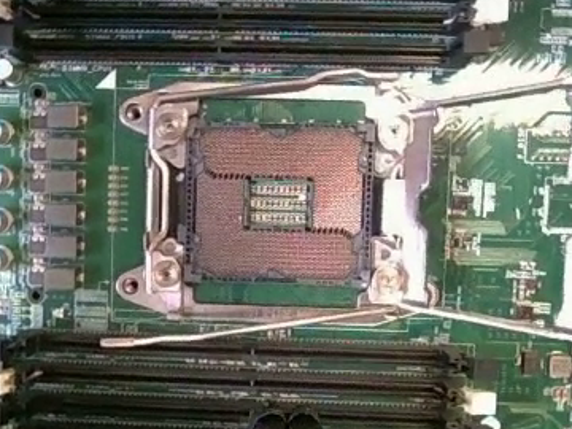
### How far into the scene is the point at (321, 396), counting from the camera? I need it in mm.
It's 200 mm away.

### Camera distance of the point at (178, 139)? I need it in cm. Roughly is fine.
I'd estimate 20 cm.

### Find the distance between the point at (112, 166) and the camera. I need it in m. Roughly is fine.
Maybe 0.20 m.

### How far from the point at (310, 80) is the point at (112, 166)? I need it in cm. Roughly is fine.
Around 7 cm.

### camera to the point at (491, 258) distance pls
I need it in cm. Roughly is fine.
The depth is 20 cm.

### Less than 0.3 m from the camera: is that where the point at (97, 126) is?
Yes

